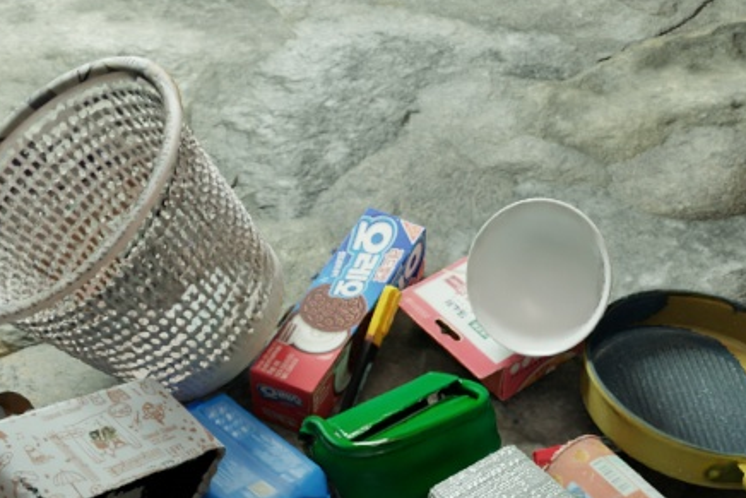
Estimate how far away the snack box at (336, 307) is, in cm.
125.5
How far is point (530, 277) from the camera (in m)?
1.176
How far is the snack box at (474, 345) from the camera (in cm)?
126.3
